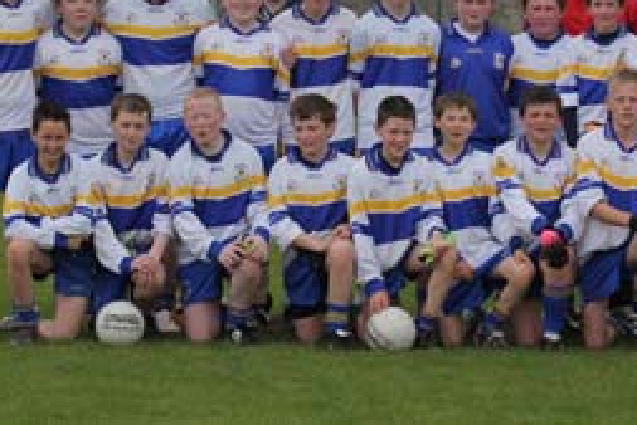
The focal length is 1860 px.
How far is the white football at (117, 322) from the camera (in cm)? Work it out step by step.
Opposite edges: (94, 322), (145, 322)
True span ≈ 21.8 cm
Span in the image = 145 - 94 = 51 px
Distance from the camera = focal length · true span / span in the image = 1860 · 21.8 / 51 = 795.1 cm
